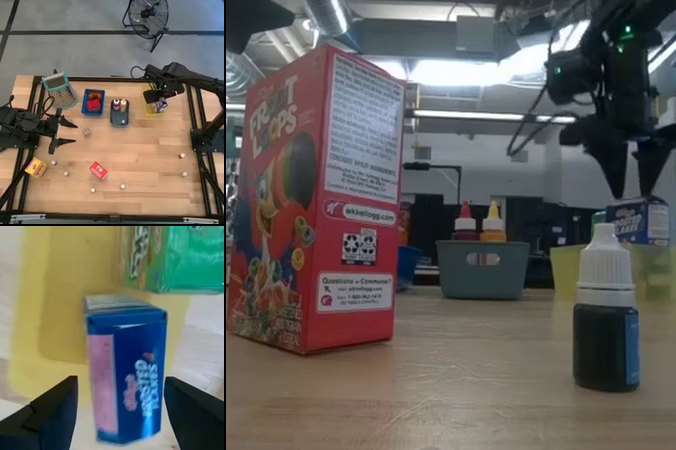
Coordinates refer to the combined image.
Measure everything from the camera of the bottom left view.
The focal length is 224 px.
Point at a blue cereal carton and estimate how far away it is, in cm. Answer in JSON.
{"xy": [128, 370], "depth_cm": 10.7}
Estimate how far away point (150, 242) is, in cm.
11.3
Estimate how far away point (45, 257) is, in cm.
21.0
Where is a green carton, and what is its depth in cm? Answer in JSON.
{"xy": [179, 257], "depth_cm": 10.0}
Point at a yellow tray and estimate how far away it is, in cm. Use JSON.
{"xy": [32, 308], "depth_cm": 22.2}
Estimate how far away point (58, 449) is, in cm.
7.4
